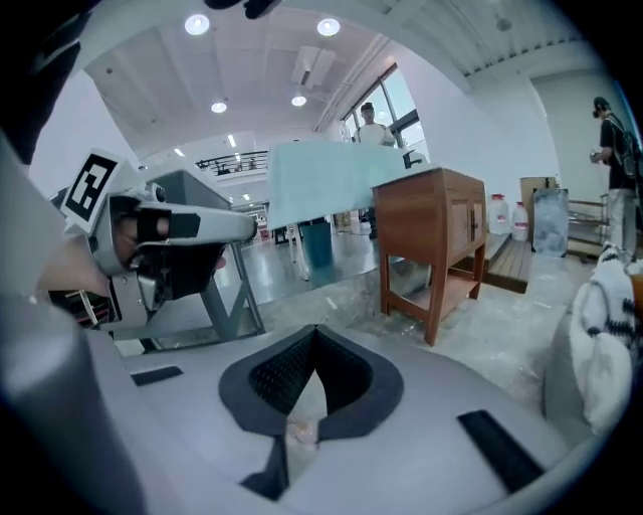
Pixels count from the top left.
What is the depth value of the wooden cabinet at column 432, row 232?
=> Close to 48.6 centimeters.
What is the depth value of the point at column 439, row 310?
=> Close to 50.1 centimeters.
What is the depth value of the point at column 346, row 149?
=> Close to 75.4 centimeters.
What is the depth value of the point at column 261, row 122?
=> Close to 479.6 centimeters.
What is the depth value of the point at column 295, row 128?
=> Close to 538.4 centimeters.
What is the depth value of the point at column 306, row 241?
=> Close to 103.7 centimeters.
